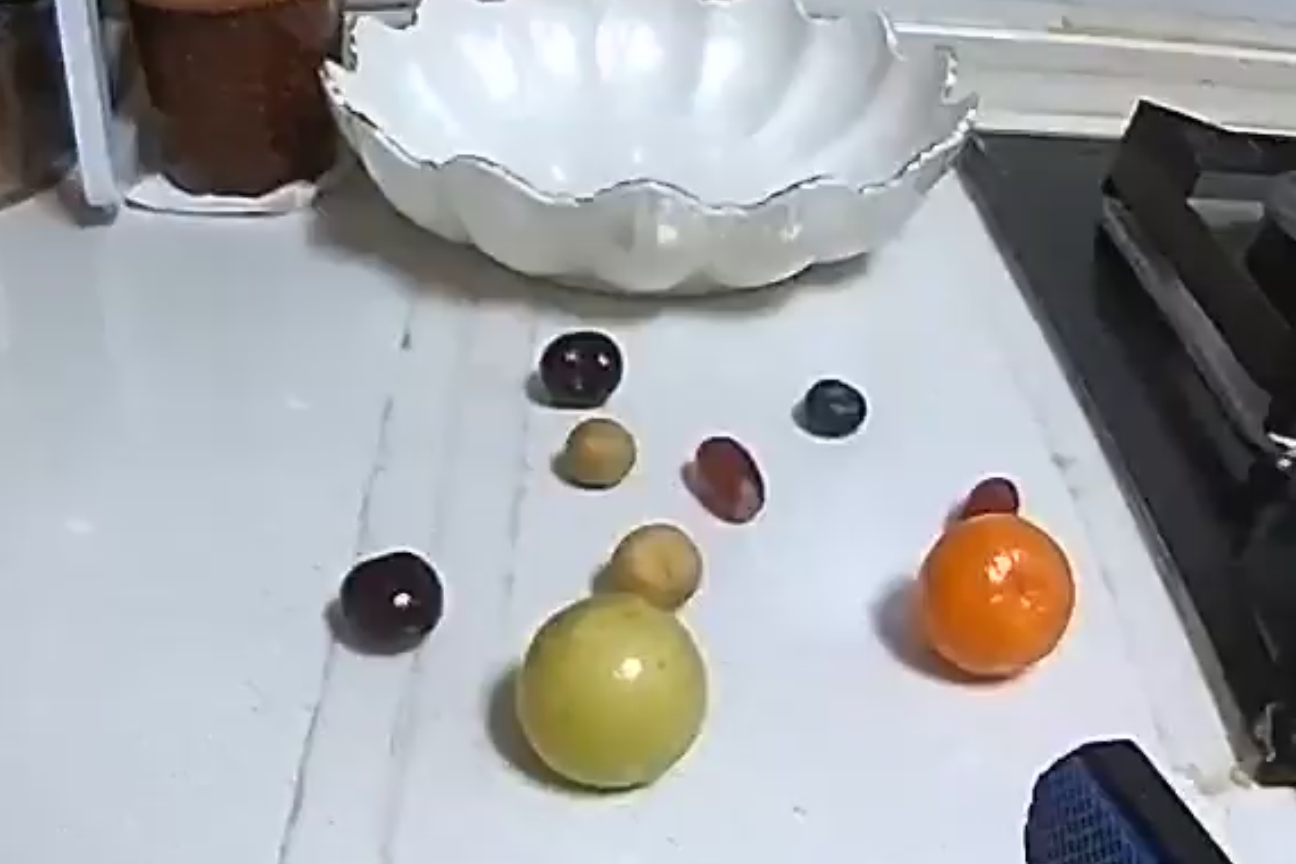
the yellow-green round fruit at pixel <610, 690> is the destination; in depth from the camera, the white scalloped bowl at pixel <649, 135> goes closer
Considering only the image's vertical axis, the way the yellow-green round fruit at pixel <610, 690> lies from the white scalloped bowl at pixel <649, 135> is down.
